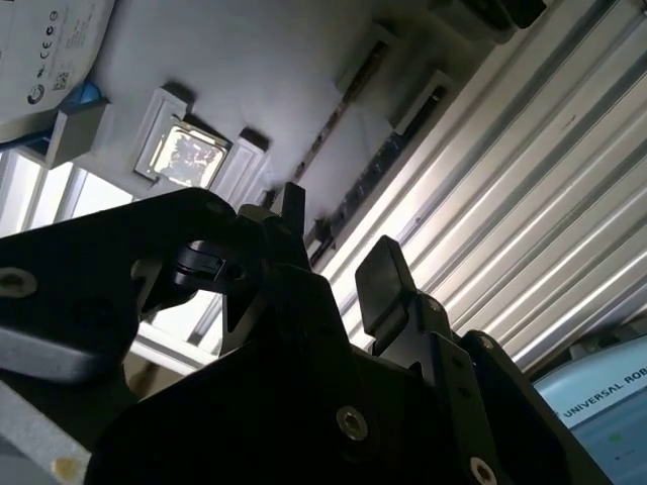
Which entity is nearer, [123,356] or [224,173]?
[123,356]

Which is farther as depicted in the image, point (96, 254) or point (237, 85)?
point (237, 85)

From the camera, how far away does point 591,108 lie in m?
0.224

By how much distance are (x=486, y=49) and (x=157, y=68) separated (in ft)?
0.571

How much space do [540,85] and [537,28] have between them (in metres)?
0.029

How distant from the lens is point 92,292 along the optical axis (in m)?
0.069

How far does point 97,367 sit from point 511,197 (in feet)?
0.812

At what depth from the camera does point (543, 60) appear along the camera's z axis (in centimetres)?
21.2

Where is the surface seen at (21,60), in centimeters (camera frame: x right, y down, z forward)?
(-12.0, -7.2, 15.7)

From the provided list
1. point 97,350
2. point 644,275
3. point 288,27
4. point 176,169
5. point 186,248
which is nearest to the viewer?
point 97,350

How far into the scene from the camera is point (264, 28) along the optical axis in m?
0.200

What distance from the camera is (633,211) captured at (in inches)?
9.96

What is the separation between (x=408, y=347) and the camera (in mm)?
106

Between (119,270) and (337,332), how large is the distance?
0.044 m

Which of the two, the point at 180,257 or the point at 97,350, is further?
the point at 180,257

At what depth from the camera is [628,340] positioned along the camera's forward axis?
0.904ft

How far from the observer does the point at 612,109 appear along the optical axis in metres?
0.224

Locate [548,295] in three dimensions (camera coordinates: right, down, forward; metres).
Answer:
(0.163, 0.039, 0.286)

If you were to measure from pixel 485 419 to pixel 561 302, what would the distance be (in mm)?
255

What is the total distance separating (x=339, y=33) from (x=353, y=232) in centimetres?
11.8

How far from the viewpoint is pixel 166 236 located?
3.58 inches

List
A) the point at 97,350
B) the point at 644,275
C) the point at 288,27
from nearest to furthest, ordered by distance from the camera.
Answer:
the point at 97,350
the point at 288,27
the point at 644,275

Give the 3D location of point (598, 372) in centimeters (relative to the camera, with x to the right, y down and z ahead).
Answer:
(19.3, 9.2, 27.7)
